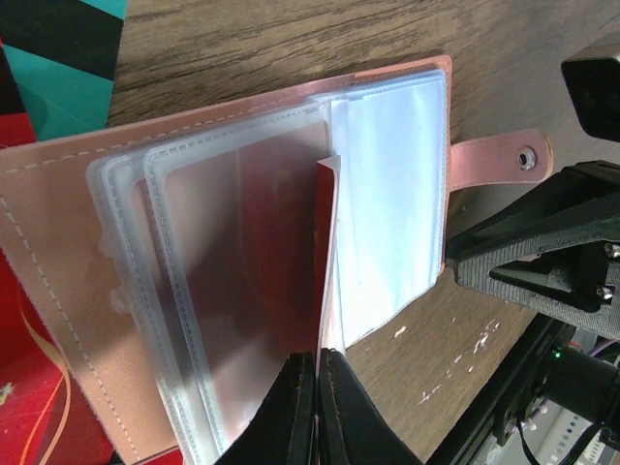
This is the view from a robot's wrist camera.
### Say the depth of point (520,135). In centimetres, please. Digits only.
15.0

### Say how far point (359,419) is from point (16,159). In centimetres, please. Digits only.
7.6

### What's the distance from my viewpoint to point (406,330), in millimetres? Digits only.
201

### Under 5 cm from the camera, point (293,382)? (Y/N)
N

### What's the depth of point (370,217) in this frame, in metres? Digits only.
0.138

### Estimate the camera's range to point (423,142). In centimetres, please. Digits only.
14.7

